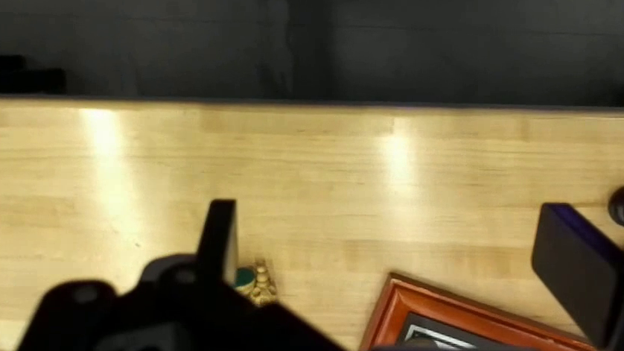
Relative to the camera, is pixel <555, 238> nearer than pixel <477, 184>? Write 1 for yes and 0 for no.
1
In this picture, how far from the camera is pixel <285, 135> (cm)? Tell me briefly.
Estimated at 39.8 centimeters.
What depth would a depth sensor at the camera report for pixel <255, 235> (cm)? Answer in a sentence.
It's roughly 41.4 centimeters from the lens.
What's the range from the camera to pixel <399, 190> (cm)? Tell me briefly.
Roughly 40.4 centimeters from the viewpoint.
